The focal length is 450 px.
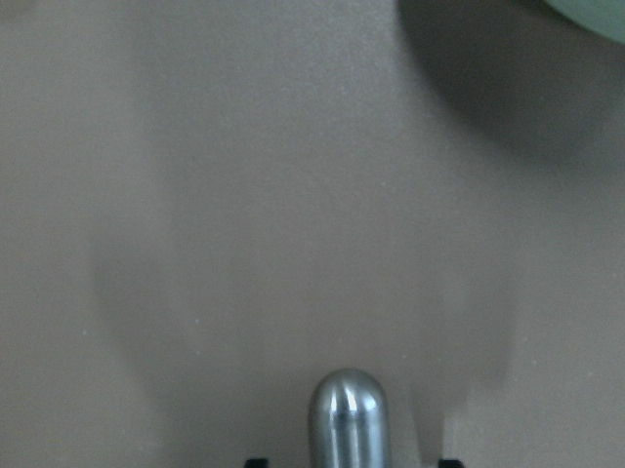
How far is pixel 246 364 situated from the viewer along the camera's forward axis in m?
0.158

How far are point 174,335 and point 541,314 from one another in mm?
126

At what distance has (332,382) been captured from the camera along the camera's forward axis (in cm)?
14.6

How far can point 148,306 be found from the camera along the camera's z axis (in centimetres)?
15.7

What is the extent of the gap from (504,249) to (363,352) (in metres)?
0.059

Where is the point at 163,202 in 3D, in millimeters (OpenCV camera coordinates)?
(-51, -10, 154)

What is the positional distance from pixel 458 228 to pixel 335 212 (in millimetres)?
41

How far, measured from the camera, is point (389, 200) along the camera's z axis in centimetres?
15.1

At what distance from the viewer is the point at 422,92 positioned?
0.147m

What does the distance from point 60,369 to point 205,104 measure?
107 millimetres

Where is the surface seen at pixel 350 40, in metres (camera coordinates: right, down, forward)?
(0.012, -0.063, 0.147)

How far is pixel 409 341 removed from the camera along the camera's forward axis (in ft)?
0.509

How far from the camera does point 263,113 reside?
0.150m

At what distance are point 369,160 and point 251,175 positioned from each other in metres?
0.040

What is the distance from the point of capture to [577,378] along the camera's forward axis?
0.506 feet

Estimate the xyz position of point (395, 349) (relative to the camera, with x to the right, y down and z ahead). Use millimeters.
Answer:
(28, 40, 156)

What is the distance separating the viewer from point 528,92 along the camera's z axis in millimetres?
146

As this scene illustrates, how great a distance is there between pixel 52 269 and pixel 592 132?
7.40 inches
